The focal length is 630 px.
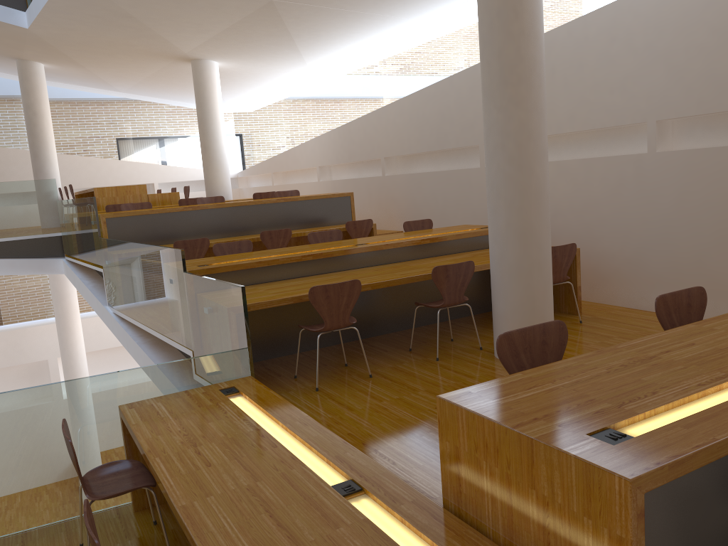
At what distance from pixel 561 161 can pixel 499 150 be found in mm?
2264

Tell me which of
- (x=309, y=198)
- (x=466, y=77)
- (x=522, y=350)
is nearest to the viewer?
(x=522, y=350)

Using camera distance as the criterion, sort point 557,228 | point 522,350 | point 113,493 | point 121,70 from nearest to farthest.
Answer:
point 522,350, point 113,493, point 557,228, point 121,70

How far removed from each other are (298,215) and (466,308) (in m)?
3.04

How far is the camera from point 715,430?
1.67 metres

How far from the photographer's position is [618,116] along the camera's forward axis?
5.59 metres

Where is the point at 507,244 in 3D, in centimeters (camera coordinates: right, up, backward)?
(98, 20, -430)

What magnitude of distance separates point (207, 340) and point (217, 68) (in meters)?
7.11

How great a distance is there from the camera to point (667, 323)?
9.84 ft

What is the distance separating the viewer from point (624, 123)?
554cm

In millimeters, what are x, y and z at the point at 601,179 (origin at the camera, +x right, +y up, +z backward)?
(2195, 866, -5838)

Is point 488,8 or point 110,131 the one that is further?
point 110,131

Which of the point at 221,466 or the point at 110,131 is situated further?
the point at 110,131

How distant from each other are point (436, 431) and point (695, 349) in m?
1.40

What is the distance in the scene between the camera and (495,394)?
6.80 feet

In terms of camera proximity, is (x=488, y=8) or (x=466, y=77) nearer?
(x=488, y=8)

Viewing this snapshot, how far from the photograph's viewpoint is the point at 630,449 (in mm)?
1601

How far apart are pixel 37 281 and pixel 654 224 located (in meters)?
12.2

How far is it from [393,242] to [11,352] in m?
10.6

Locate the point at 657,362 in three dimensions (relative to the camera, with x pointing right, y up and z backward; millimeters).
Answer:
(1052, -323, -2262)

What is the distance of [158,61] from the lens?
34.0 feet

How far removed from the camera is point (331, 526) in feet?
6.75

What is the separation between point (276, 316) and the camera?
4.98 metres
